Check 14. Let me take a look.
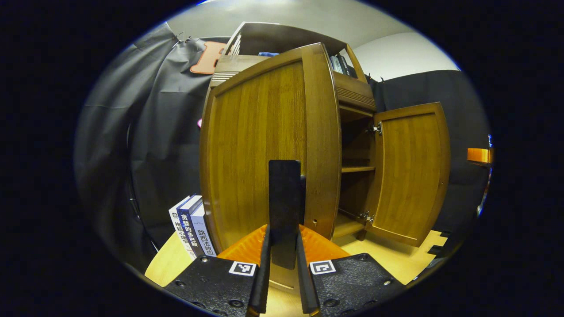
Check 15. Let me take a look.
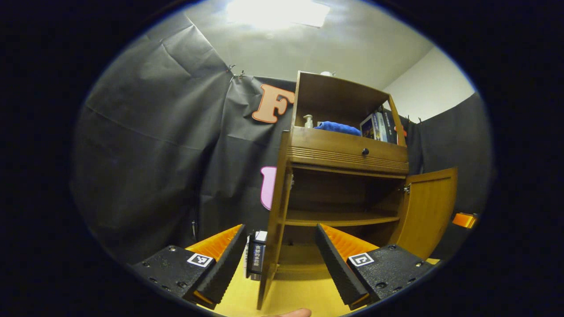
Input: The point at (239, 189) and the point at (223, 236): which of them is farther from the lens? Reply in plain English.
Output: I'd go with the point at (239, 189).
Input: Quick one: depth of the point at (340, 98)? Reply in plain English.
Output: Estimated at 72.8 centimeters.
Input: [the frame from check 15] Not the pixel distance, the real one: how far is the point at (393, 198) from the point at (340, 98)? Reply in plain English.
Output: It comes to 69.0 centimeters.
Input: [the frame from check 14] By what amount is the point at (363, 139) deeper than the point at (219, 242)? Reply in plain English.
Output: Something like 22.5 centimeters.
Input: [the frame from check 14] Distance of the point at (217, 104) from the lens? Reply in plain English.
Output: It's 23.6 centimeters away.
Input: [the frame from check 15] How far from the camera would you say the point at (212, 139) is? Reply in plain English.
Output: Roughly 60.8 centimeters from the viewpoint.
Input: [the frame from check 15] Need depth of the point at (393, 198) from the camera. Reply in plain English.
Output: Roughly 50.0 centimeters.
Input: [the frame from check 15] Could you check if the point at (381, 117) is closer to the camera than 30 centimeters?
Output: No.
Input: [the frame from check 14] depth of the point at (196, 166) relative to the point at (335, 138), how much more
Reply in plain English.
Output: Around 43.3 centimeters, I think.
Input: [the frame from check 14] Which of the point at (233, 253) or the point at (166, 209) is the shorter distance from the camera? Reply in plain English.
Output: The point at (233, 253), it seems.
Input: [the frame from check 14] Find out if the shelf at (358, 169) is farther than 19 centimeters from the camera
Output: Yes.
